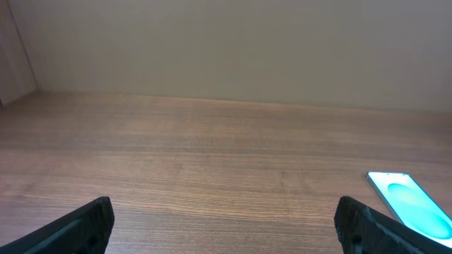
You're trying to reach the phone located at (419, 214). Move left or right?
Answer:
Right
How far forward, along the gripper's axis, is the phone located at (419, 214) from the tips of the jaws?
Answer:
About 154 millimeters
